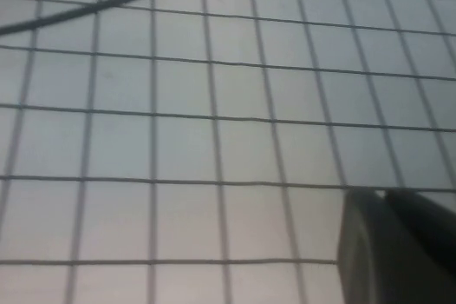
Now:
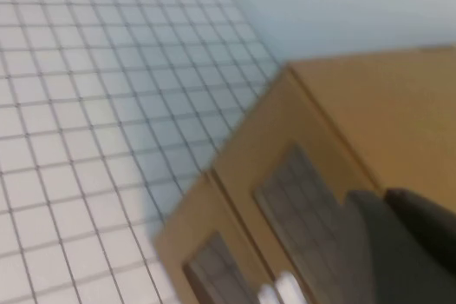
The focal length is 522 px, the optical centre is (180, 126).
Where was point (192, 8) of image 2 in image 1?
out of view
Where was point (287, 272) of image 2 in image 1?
out of view
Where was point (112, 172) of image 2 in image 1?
out of view
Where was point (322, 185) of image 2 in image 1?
out of view
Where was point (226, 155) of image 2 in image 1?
out of view
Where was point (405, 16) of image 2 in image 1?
out of view
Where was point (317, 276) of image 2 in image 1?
out of view
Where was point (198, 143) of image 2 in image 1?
out of view
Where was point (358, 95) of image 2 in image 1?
out of view
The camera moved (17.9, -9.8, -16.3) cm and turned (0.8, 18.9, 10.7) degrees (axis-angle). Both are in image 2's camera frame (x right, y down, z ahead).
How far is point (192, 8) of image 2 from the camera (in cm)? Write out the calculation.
In image 1: out of view, so can't triangulate
Depth by eye ≈ 92.9 cm
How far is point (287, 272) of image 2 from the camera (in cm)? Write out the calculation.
In image 1: out of view, so can't triangulate
Depth by eye ≈ 41.0 cm
